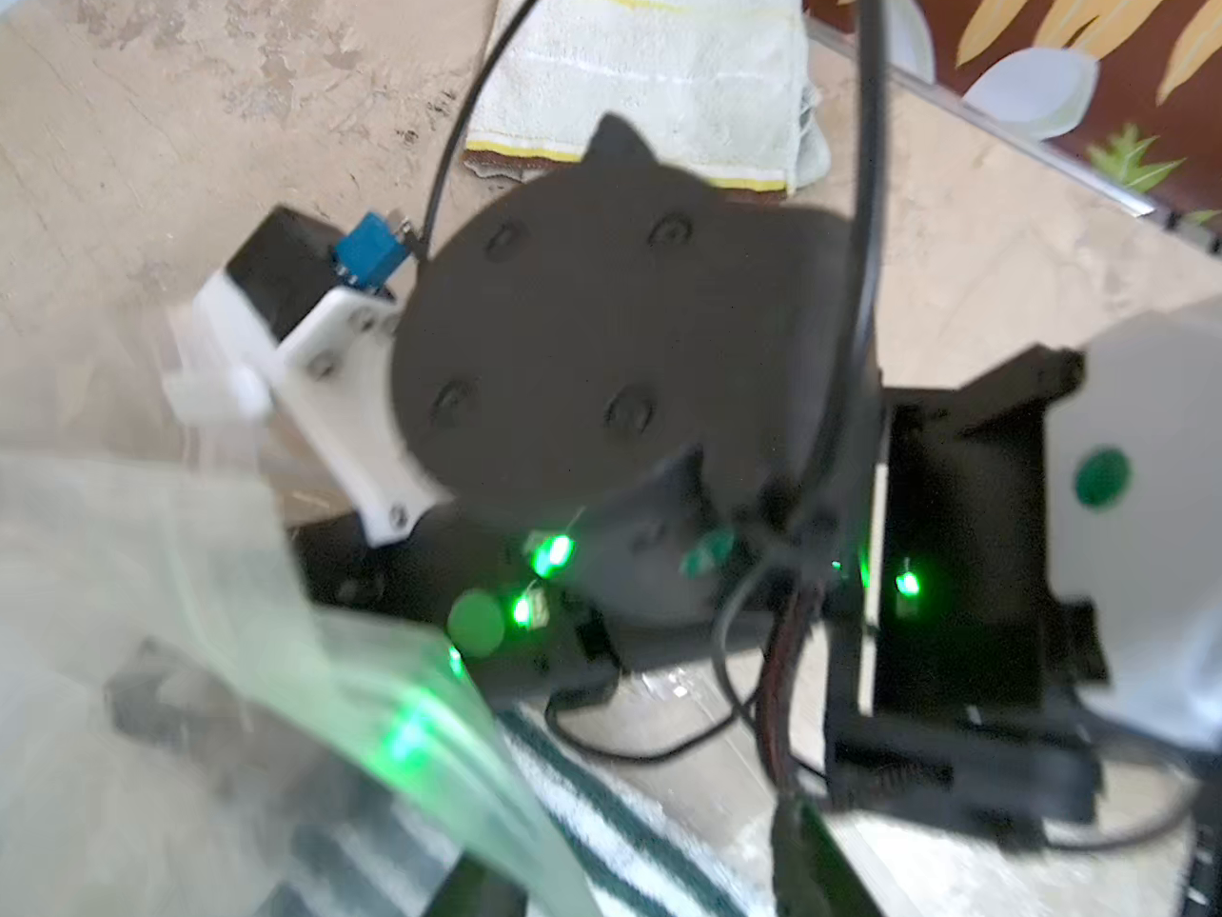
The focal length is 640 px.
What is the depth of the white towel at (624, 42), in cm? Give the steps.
Physical span ≈ 16.1 cm
Opposite edges: (517, 36), (807, 53)
Span in pixels = √((807 - 517)² + (53 - 36)²) = 290 px
Distance from the camera = focal length × physical span / span in pixels = 640 × 16.1 / 290 = 35.5 cm
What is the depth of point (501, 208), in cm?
9.9
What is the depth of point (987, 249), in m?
0.361
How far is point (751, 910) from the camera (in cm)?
24.5
